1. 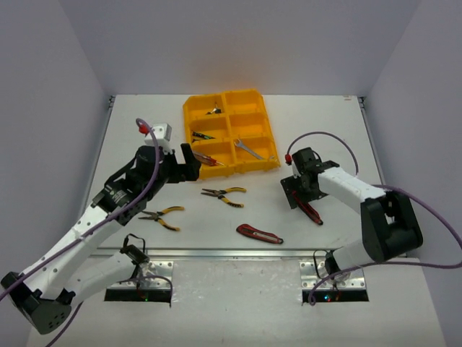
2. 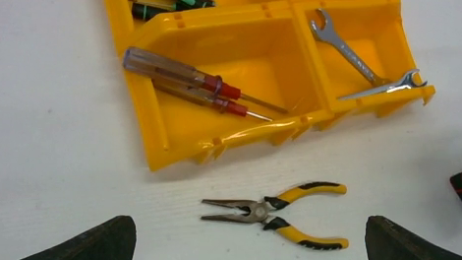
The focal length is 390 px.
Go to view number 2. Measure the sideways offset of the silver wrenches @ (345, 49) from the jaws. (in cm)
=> right: 9.5 centimetres
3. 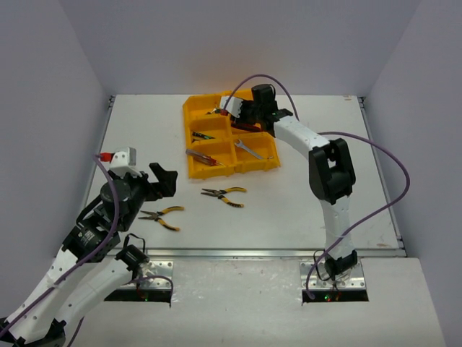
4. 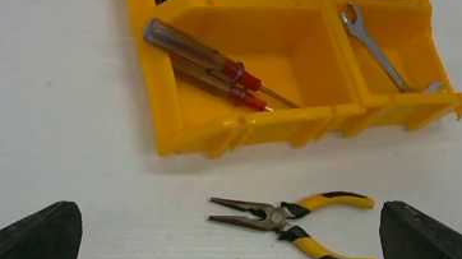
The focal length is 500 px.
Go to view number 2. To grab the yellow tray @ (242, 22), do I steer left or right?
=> left
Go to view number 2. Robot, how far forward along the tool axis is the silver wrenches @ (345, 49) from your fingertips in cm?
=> 29.5 centimetres
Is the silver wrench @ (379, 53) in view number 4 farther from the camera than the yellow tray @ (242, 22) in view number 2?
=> yes
